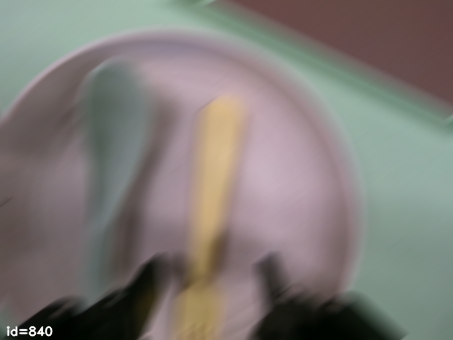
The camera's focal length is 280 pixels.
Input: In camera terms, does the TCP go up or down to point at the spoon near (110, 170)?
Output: up
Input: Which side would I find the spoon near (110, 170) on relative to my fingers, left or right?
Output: left
